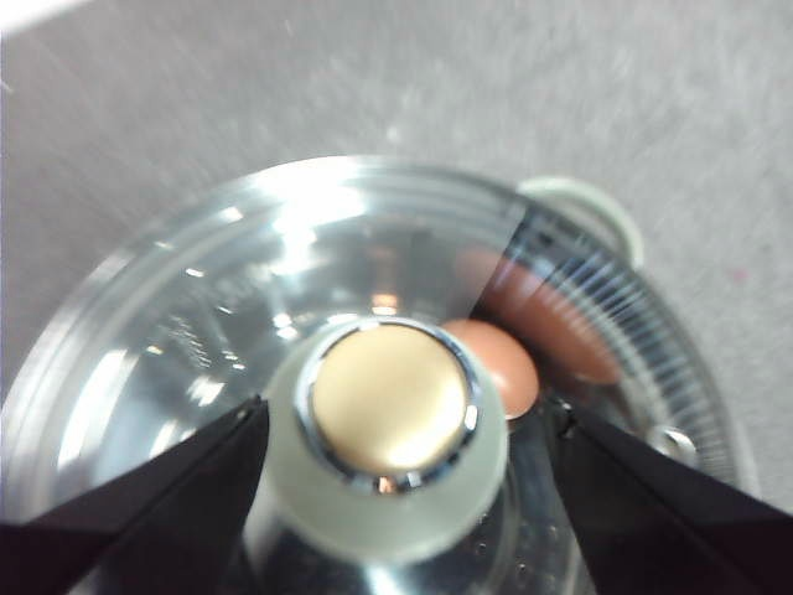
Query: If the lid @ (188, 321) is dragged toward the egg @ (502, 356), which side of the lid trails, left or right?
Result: Left
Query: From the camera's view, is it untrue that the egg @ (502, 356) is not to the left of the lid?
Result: No
